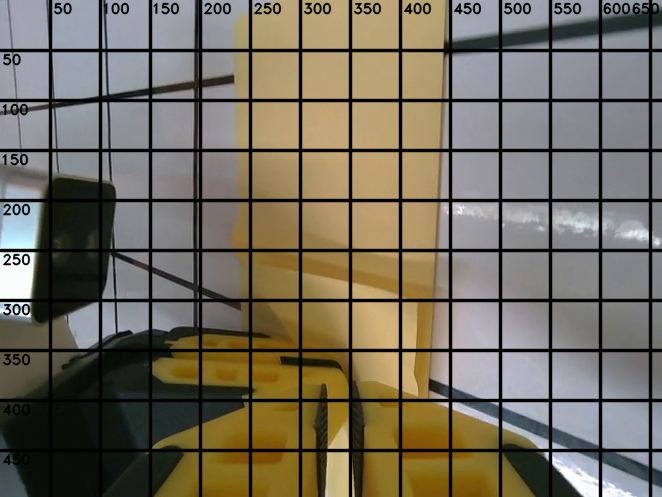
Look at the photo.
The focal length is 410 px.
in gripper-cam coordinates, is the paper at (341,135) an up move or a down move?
Up.
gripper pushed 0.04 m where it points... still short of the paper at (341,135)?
Yes.
